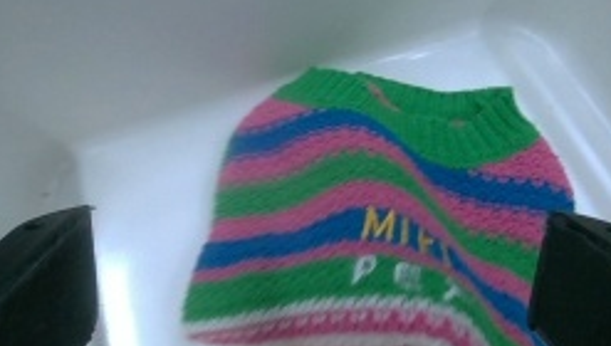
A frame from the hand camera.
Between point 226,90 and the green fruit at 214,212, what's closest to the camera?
Green fruit not visible

Next: point 498,166 or the striped knit garment at 379,223, which is closer to the camera?
The striped knit garment at 379,223

What's the depth of point 463,124 in this frame? (in centimeters)
24.2 cm

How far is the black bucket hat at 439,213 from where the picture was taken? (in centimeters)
Not in the image

Guess how far point 253,218 is from the lens. (in centimeters)
21.3 cm

